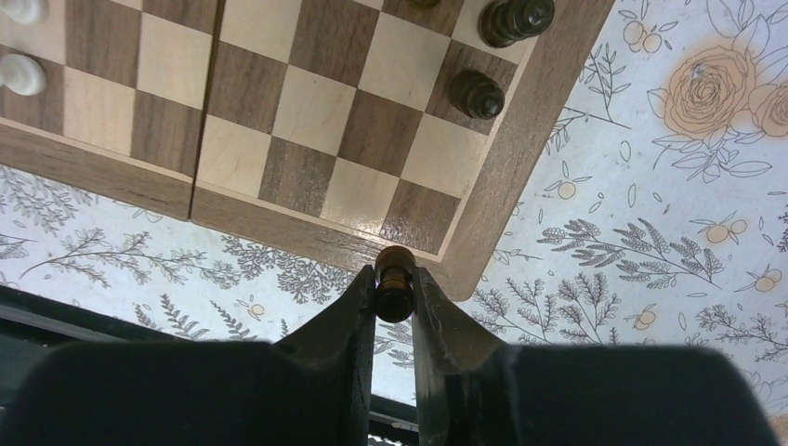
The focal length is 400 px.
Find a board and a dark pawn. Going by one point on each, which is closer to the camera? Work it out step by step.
Board: at (102, 134), depth ~ 17.6 cm
Dark pawn: at (477, 98), depth ~ 13.2 cm
Comparison: 13.2 < 17.6
Closer to the camera: dark pawn
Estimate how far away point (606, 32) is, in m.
0.18
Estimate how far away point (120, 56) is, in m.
0.16
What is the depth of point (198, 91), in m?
0.17
